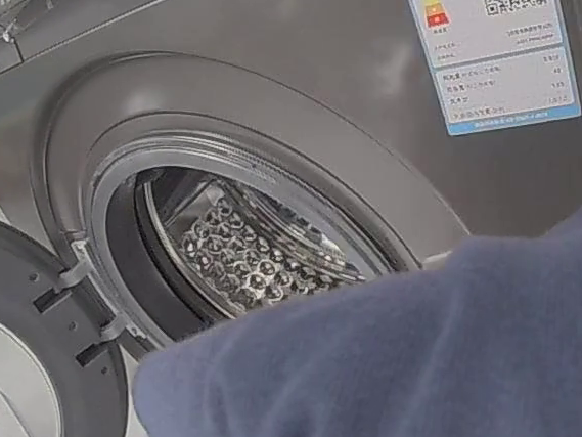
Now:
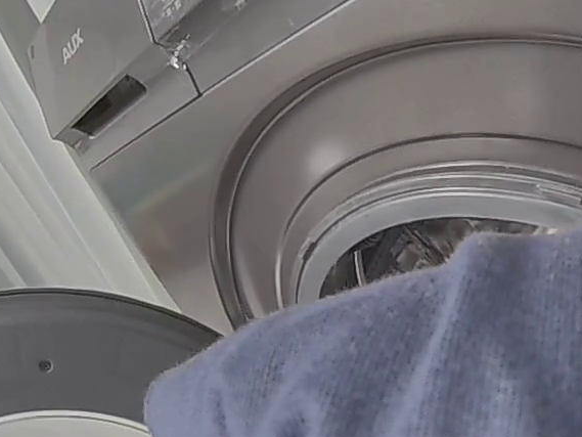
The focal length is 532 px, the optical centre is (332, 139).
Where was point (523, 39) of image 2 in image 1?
[213, 61]
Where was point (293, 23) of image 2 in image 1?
[82, 26]
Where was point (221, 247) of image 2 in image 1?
[39, 174]
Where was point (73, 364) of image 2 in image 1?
out of view
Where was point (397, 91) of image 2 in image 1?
[146, 80]
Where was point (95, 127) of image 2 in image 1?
out of view
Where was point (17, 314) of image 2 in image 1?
out of view
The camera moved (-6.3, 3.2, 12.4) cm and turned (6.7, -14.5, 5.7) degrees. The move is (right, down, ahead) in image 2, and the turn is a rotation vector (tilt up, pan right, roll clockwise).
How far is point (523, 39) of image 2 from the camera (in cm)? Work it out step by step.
In image 1: (213, 61)
Lens distortion: too large to triangulate
Depth ≈ 18.8 cm
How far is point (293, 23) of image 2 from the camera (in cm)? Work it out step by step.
In image 1: (82, 26)
Lens distortion: too large to triangulate
Depth ≈ 23.8 cm
